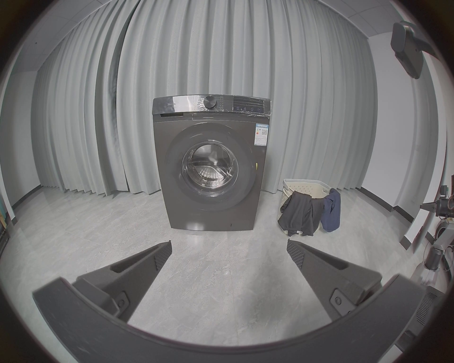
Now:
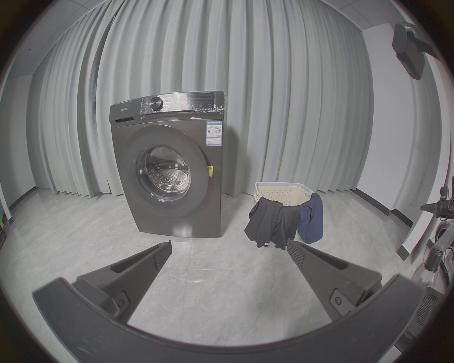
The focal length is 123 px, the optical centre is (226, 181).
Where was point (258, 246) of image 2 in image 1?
[289, 235]
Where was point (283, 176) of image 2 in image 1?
[298, 175]
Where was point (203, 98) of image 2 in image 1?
[254, 103]
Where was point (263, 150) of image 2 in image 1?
[283, 150]
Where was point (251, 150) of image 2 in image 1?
[272, 150]
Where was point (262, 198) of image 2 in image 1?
[294, 192]
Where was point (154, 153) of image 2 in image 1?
[199, 149]
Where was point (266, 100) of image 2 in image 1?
[287, 105]
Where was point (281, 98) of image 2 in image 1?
[299, 104]
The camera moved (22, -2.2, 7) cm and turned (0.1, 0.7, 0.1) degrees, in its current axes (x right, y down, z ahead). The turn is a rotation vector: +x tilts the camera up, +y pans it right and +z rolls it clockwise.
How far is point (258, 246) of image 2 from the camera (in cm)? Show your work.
Same point in image 1: (289, 235)
Lens distortion: too large to triangulate
Estimated depth: about 63.6 cm
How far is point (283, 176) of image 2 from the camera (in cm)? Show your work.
Same point in image 1: (298, 175)
Lens distortion: too large to triangulate
Estimated depth: about 128.3 cm
